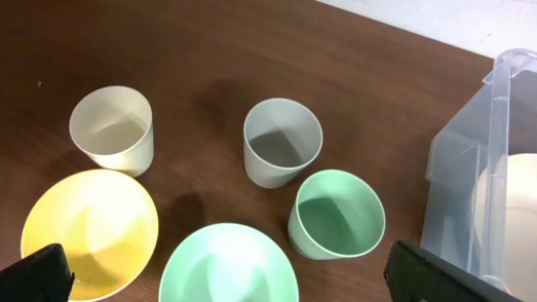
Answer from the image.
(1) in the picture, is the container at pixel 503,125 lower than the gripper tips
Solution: no
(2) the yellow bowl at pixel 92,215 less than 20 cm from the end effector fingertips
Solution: no
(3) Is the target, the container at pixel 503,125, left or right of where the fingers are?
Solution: right
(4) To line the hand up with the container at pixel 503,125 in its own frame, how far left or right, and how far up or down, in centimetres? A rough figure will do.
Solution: right 22 cm, down 3 cm
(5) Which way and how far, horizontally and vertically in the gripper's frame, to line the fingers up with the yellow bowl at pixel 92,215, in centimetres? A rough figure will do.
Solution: left 15 cm, down 15 cm
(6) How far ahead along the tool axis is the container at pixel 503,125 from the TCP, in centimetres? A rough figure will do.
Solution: 17 cm
